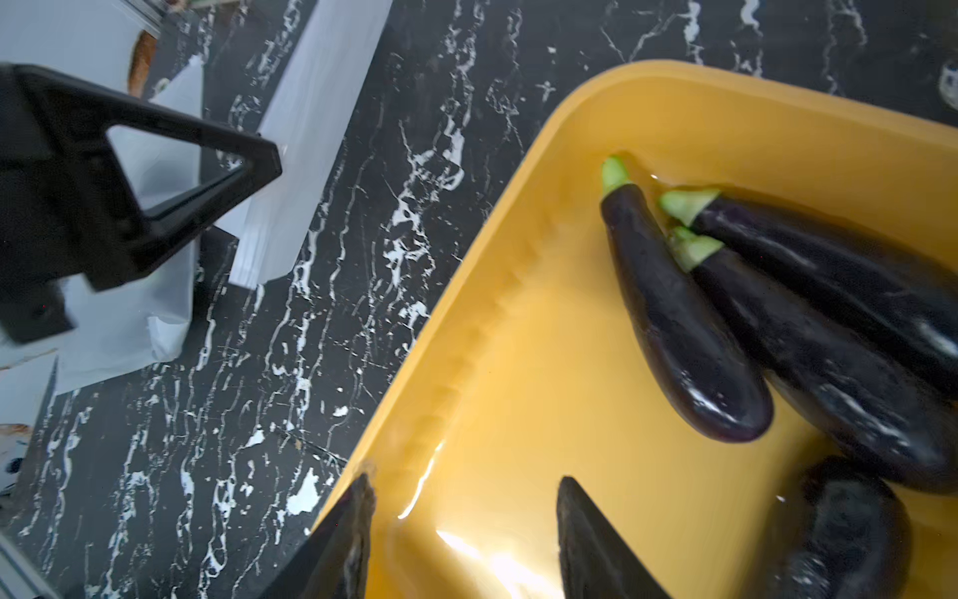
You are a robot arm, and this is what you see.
Q1. If the robot picked up the yellow tray @ (524, 398), which horizontal direction would it need to carry it to reach the eggplant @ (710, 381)?
A1. Right

Q2. Is it true that advancing the gripper 200mm would make its fingertips overshoot the yellow tray @ (524, 398)? Yes or no?
A2. Yes

Q3. Destination is the yellow tray @ (524, 398). Moving the eggplant there: closer to the camera or farther from the camera?
A3. Farther

